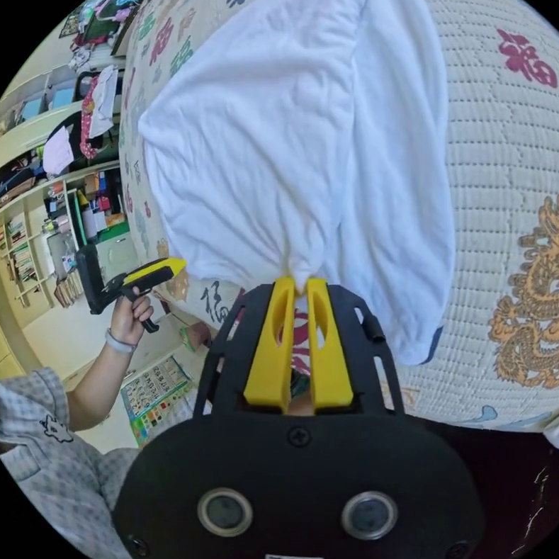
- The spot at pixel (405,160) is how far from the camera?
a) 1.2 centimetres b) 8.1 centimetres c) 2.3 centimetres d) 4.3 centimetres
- b
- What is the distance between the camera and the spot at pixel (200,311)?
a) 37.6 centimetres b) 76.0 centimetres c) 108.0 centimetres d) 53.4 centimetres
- a
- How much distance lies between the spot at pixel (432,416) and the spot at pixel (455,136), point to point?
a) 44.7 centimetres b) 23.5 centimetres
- b
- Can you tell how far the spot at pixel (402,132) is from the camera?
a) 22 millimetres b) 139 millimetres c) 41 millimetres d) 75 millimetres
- d
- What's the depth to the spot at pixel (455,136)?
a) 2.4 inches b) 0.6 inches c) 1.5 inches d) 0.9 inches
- a
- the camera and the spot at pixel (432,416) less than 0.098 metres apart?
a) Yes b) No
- b
